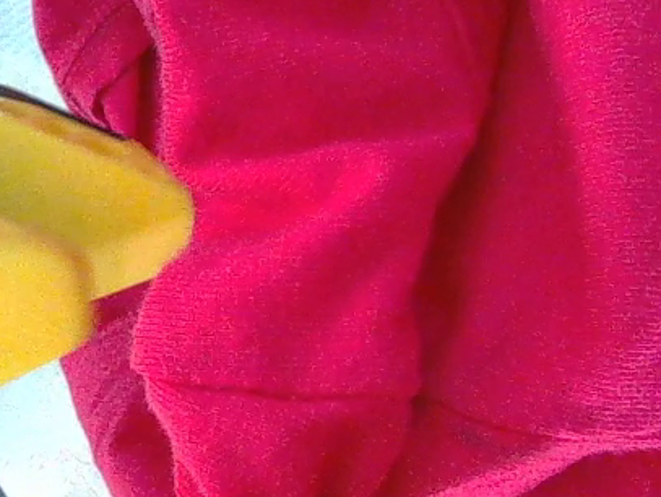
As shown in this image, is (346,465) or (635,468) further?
(635,468)

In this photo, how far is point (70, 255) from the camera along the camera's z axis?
89 millimetres

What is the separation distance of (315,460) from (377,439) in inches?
0.41

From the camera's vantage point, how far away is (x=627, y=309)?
86 mm

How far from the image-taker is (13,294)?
0.083m

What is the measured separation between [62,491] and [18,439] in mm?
110

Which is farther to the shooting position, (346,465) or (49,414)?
(49,414)

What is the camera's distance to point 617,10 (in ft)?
0.295

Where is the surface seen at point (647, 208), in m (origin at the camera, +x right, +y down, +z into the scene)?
(0.042, -0.005, 0.088)

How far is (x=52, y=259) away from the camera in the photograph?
3.39 inches

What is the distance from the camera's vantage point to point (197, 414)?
0.078 meters

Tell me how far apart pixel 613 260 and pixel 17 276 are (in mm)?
80

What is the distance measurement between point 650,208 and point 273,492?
2.45 inches

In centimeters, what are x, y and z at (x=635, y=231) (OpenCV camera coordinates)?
(4.1, -0.2, 8.8)

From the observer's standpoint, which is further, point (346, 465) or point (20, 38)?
point (20, 38)

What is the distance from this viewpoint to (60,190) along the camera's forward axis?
0.132m

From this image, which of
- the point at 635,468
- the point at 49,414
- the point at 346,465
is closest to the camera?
the point at 346,465

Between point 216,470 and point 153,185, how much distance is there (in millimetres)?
72

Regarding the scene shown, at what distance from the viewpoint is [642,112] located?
90 millimetres

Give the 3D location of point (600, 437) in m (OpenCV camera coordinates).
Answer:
(0.037, 0.026, 0.086)

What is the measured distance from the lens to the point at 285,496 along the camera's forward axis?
3.00 inches

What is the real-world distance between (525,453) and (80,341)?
66mm

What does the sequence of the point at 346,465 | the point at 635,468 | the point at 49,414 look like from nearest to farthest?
the point at 346,465 < the point at 635,468 < the point at 49,414
